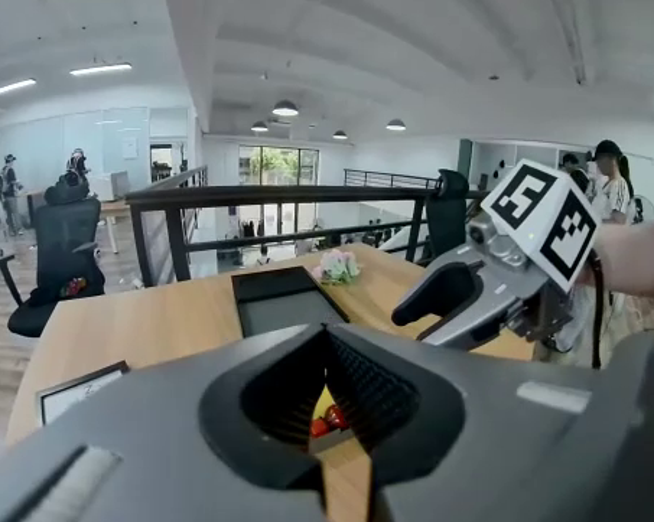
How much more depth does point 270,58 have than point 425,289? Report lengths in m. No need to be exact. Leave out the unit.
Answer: 3.2
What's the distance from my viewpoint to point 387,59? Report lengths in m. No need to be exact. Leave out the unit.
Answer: 3.5
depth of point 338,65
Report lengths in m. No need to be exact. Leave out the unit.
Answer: 3.8
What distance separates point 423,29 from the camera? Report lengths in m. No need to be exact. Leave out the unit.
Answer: 2.3
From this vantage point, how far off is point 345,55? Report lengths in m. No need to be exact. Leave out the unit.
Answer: 3.4
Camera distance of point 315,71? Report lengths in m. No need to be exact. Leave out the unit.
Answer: 4.1
